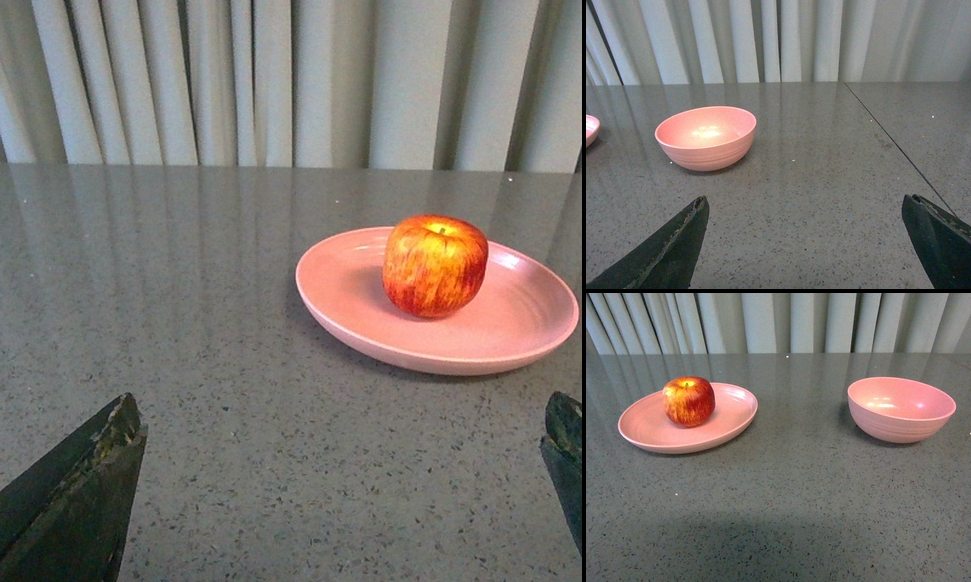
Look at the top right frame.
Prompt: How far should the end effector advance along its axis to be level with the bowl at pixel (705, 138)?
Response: About 26.9 centimetres

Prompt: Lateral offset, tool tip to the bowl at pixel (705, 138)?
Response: 12.8 centimetres left

